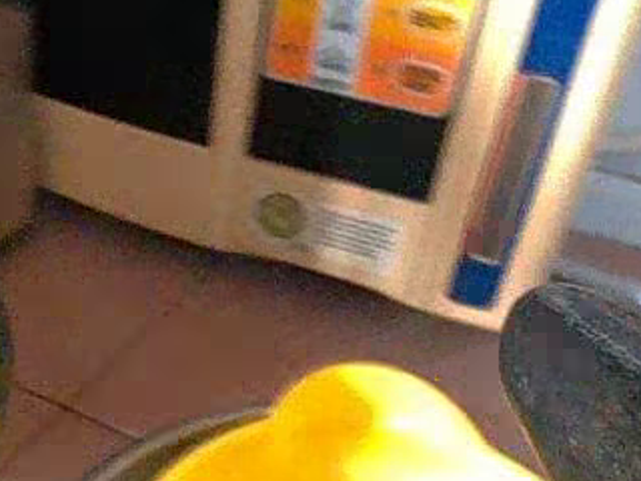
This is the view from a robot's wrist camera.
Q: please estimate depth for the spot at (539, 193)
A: 28.6cm.
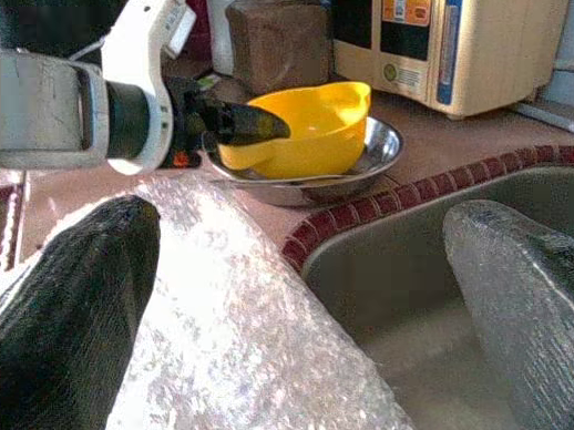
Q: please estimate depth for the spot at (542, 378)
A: 6.9cm.
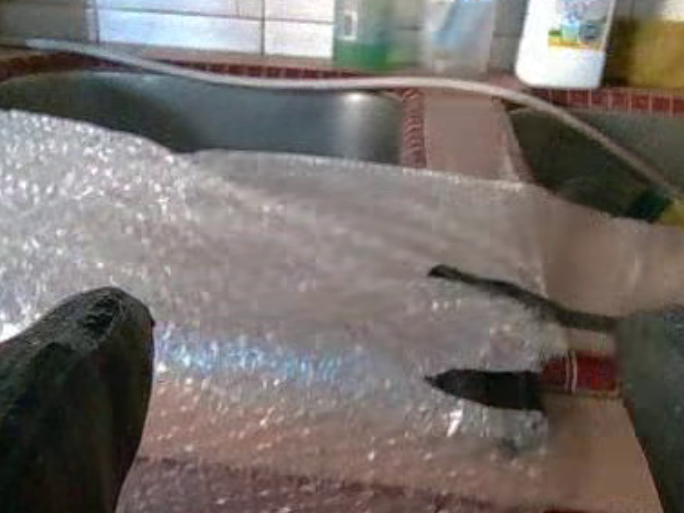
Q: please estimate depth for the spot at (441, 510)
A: 29.6cm.
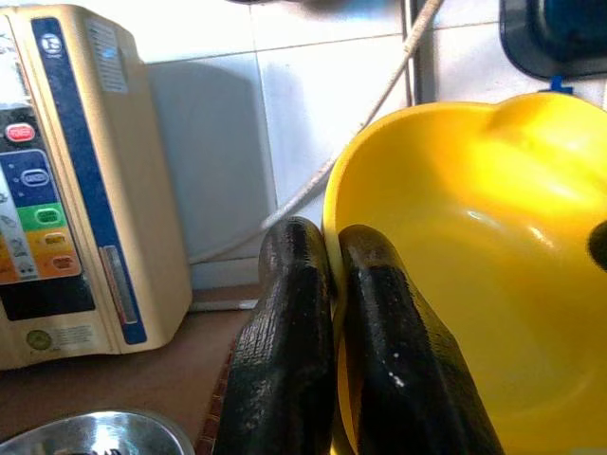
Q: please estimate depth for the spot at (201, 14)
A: 41.4cm.
